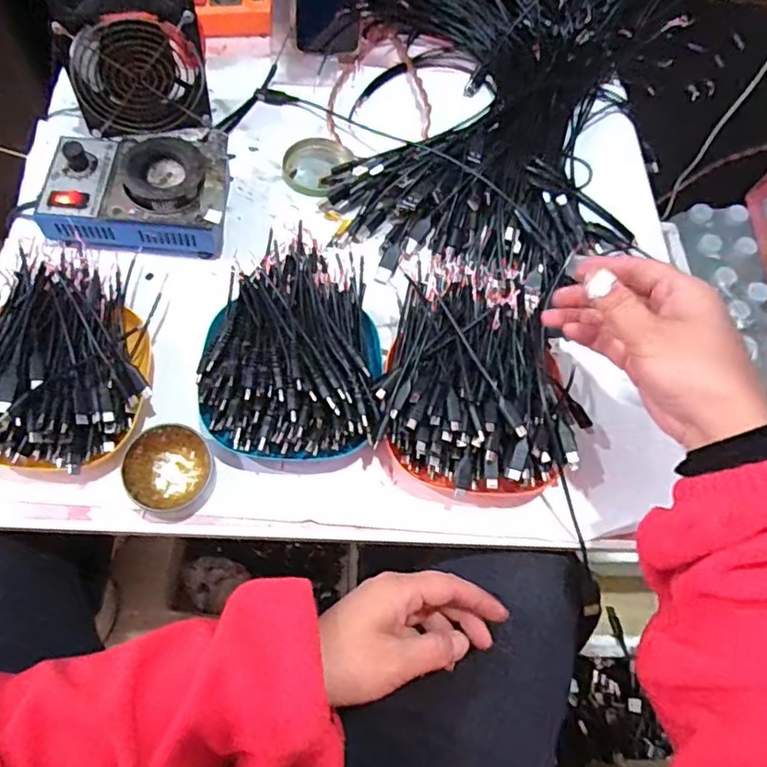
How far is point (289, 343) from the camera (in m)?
0.417
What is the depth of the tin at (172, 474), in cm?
43.2
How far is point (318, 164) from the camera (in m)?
0.564
